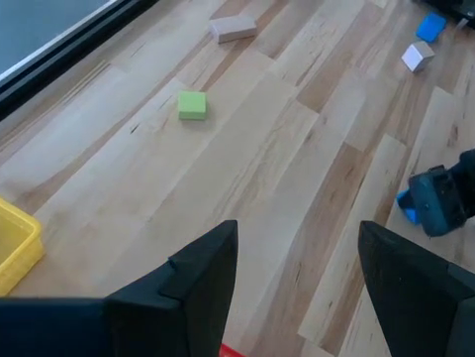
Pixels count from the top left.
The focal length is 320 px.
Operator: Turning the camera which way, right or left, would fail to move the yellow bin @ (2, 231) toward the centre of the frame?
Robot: Right.
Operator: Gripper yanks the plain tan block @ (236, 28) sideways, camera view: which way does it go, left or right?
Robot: Right.
